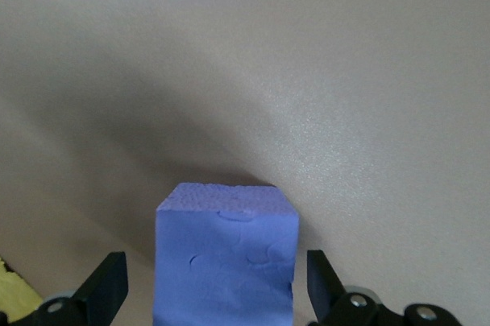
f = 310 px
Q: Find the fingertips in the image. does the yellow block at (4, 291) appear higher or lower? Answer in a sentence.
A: In the image, the yellow block at (4, 291) appears lower than the fingertips.
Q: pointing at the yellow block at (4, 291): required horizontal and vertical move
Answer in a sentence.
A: Before approaching the yellow block at (4, 291), the arm must first move 11.9 cm left and 2.4 cm down.
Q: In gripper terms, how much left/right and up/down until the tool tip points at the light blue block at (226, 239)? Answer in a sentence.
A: You point straight at the light blue block at (226, 239) after moving 0.6 cm right and 2.8 cm up.
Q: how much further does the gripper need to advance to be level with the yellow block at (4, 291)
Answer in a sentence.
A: The axial distance from the jaws to the yellow block at (4, 291) is 0.6 cm.
